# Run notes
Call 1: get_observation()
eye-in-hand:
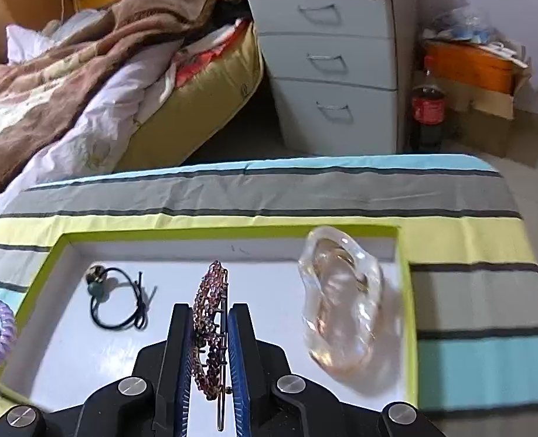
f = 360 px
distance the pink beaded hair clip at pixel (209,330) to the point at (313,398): 0.049 m
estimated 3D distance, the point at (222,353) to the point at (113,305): 0.181 m
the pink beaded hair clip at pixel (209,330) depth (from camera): 0.114 m
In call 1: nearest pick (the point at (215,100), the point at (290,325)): the point at (290,325)
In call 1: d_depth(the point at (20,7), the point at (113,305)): 1.162 m
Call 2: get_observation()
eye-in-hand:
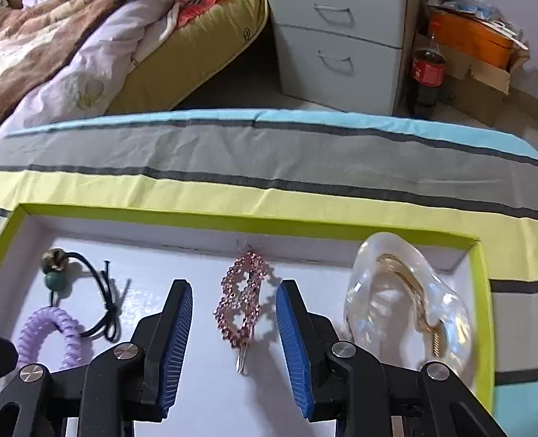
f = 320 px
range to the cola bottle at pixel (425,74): 0.765 m
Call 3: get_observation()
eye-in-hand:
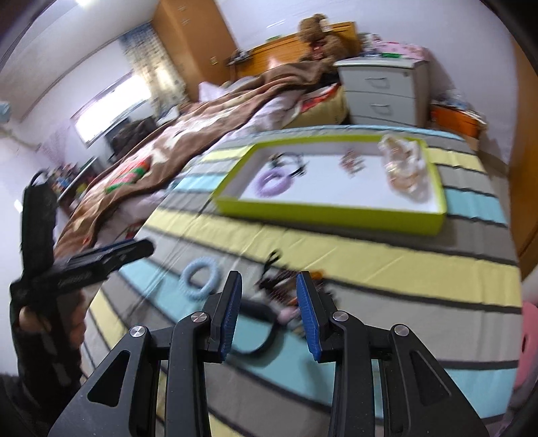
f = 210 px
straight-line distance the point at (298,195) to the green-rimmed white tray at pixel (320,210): 0.066 m
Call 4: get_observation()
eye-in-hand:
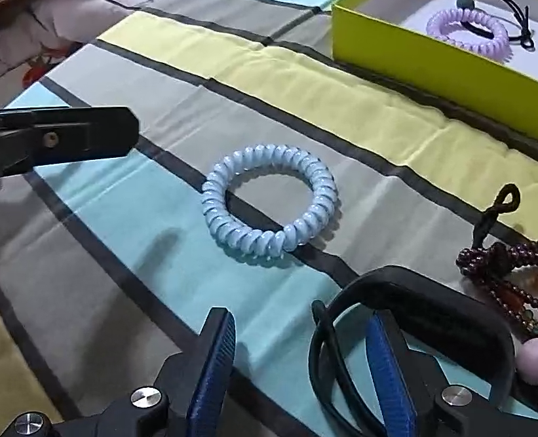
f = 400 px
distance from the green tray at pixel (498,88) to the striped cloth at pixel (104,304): 0.190 m
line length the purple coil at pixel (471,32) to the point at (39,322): 0.284 m
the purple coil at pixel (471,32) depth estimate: 0.214 m
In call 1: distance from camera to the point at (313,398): 0.076 m
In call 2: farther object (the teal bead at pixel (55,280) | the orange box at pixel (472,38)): the orange box
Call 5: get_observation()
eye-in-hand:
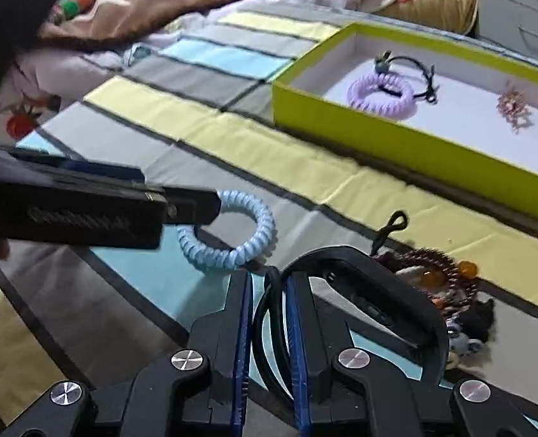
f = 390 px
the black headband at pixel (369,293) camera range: 0.126 m
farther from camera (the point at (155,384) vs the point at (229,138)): the point at (229,138)
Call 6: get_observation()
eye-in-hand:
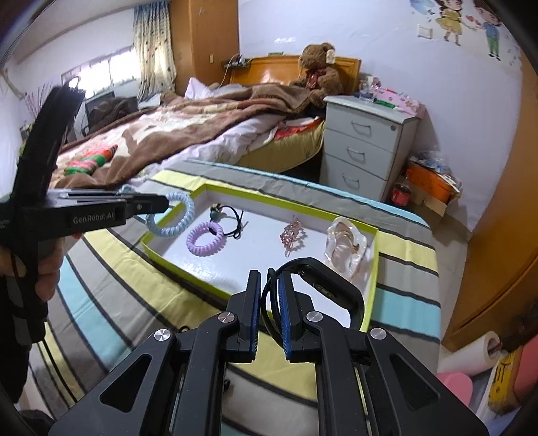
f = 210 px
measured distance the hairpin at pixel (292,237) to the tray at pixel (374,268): 0.114 m
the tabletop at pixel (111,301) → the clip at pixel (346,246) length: 0.305 m
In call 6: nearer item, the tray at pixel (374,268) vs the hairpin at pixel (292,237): the tray
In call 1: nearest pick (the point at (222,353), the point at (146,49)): the point at (222,353)
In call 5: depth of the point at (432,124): 0.266 m
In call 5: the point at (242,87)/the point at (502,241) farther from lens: the point at (242,87)
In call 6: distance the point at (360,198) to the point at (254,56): 2.071 m
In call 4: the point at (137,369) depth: 0.127 m
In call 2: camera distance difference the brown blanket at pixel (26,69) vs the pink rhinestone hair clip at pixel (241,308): 0.393 m
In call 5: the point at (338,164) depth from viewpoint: 0.247 m
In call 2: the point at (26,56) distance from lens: 0.598 m
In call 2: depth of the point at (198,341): 0.146 m
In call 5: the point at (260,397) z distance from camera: 0.154 m
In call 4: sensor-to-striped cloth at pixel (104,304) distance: 0.144 m
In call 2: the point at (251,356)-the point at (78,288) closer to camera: the point at (251,356)
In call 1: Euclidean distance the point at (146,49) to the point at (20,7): 1.458 m
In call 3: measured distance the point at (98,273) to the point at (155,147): 1.172 m
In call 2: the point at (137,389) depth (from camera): 0.066 m
